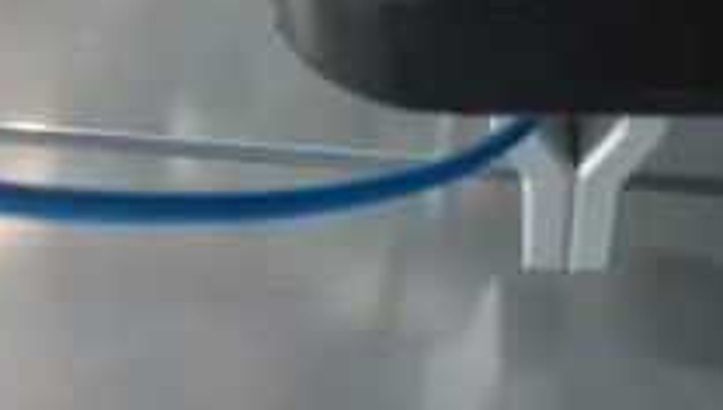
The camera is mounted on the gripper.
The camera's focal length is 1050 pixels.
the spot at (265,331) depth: 15.4cm
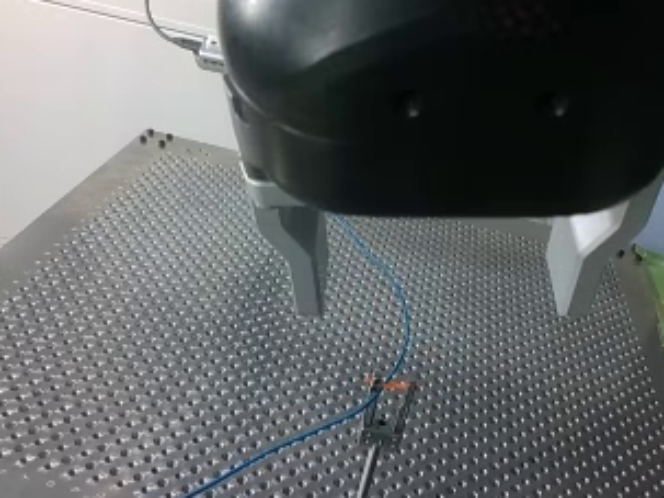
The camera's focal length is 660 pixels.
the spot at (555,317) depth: 84.0cm
